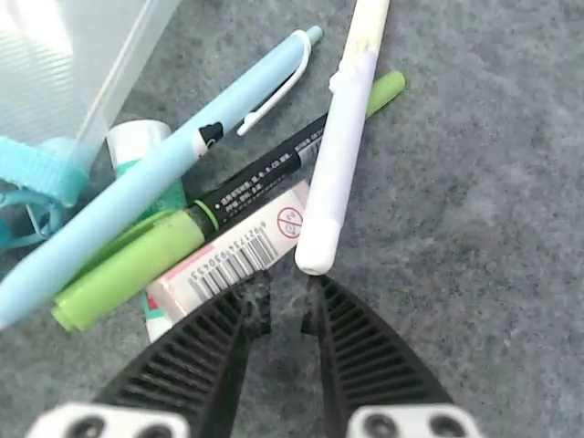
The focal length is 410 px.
How far back is the white pen located at [342, 156] relative to the spot at [82, 413], as seen by the camera? Measure in mm.
Answer:
Approximately 61 mm.
Find out if the blue pen located at [156, 182] is farther than 200 mm from the camera
Answer yes or no.
Answer:
No
closest to cam between the spot at [29, 40] and the green marker located at [137, 265]?
Answer:
The nearer one is the green marker located at [137, 265].
Tell me the distance from the viewpoint to the white eraser located at [234, 265]. Measure in mm.
Answer:
Its depth is about 126 mm.
How far away from the viewer does the spot at [440, 75] sit? Measure in mm.
Answer:
It's roughly 167 mm from the lens.
From the viewpoint of this shot, is the spot at [374, 84] under 67 mm away? Answer yes or no.
Answer:
No
